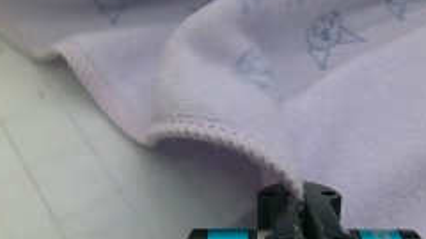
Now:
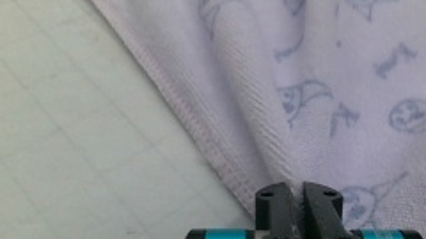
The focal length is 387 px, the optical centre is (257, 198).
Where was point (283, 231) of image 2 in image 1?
on the gripper
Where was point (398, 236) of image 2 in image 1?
on the gripper
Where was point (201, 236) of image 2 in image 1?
on the gripper
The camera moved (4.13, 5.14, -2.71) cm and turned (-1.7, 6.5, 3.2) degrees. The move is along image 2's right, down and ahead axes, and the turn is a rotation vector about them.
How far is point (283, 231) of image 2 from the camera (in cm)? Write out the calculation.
Same point in image 1: it moves with the camera, so can't triangulate
Estimated depth ~ 8.1 cm
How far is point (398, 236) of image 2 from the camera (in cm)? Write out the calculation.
Same point in image 1: it moves with the camera, so can't triangulate
Estimated depth ~ 8.2 cm
